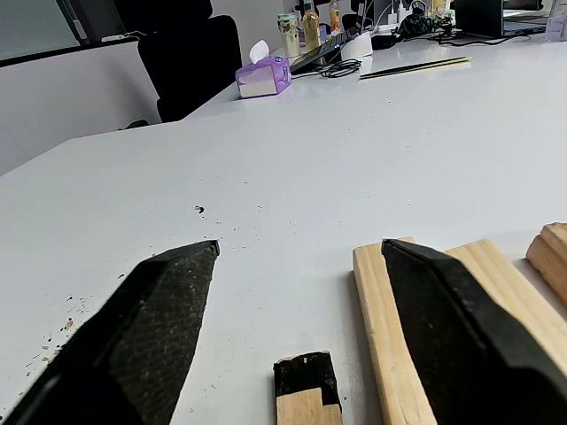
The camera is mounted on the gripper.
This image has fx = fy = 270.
The range from the camera to the short stick seen at column 303, row 395 is 4in.
Looking through the camera, the point at column 384, row 231 is about 8in away.
The camera is separated from the point at column 126, row 229 by 10in.
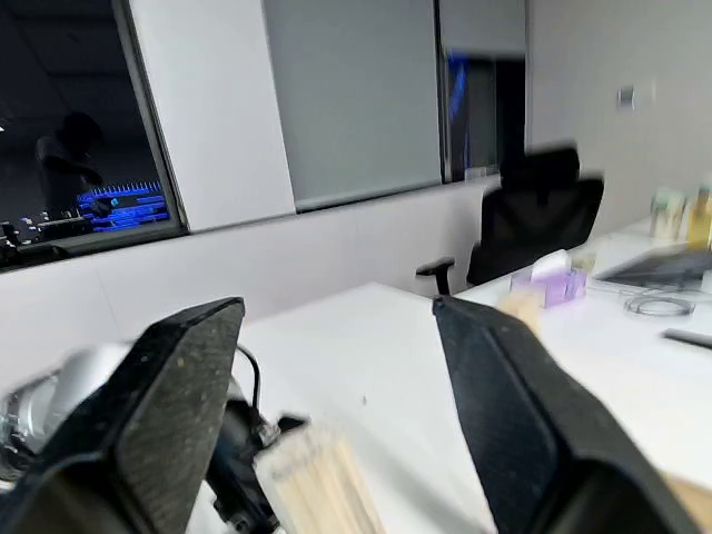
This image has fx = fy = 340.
The range from the camera to the point at column 193, row 433 is 3in.
Looking through the camera, the point at column 37, row 394 is about 10in away.
The camera is separated from the point at column 448, row 343 by 3in.
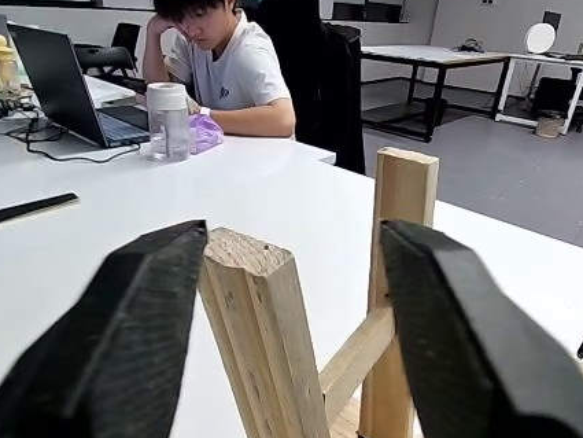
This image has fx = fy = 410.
The range from the camera to the bottle seen at column 168, row 120 is 32in.
Looking through the camera, the point at column 258, row 96 is about 40in away.
The camera is separated from the point at column 487, row 239 by 25in.
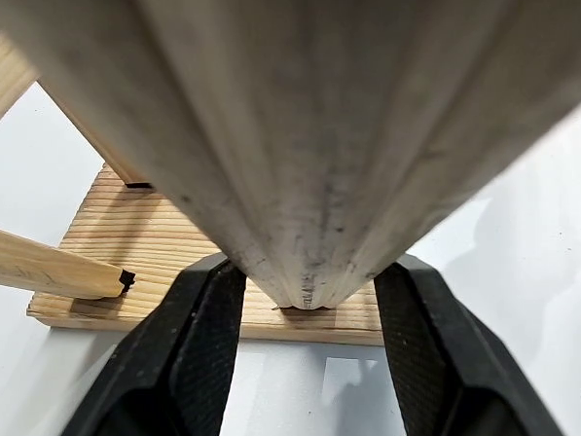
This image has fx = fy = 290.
The range from the camera to the crossbar seen at column 39, row 264 is 5in.
Looking through the camera, the seat board seen at column 146, row 227 is about 8in away.
The camera is separated from the point at column 21, row 357 by 8in.
